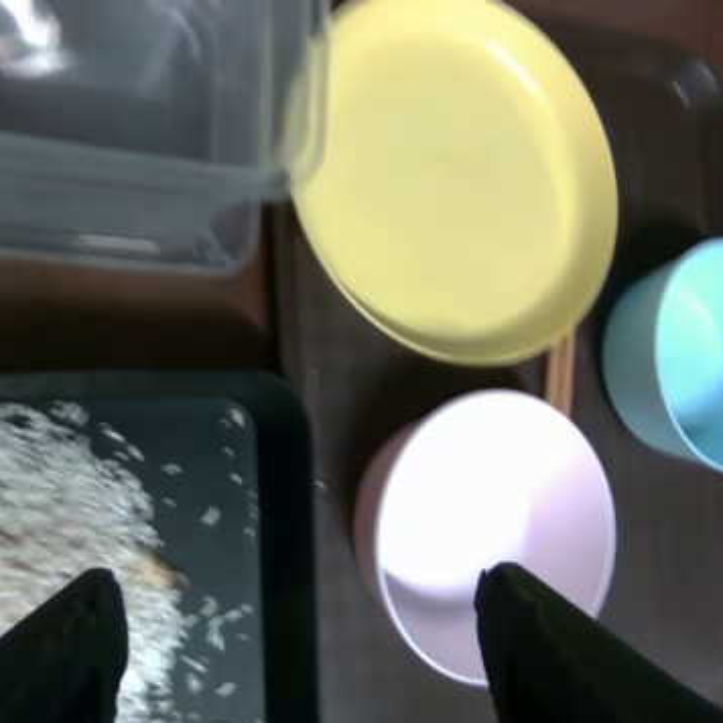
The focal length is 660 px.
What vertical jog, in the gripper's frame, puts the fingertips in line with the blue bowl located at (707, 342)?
8.3 cm down
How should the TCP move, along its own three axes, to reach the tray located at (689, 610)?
22.3 cm right, 21.3 cm down, 20.0 cm forward
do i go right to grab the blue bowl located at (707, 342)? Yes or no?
Yes
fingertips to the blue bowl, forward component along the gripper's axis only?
27.9 cm
